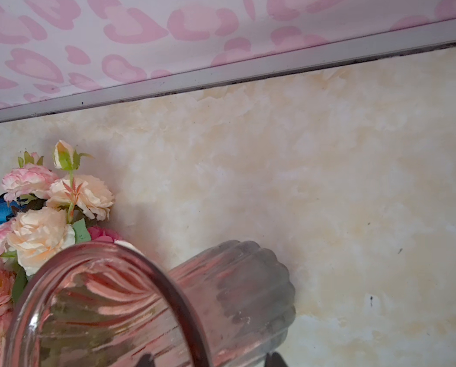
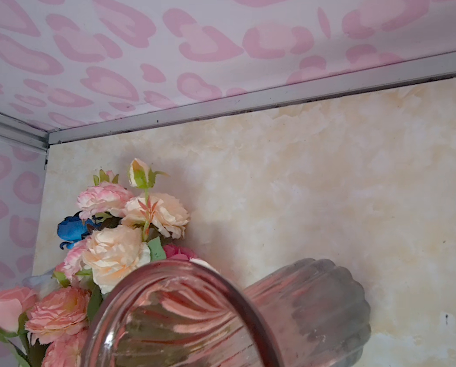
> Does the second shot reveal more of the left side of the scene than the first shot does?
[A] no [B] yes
B
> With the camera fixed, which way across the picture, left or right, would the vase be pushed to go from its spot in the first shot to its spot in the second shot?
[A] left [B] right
B
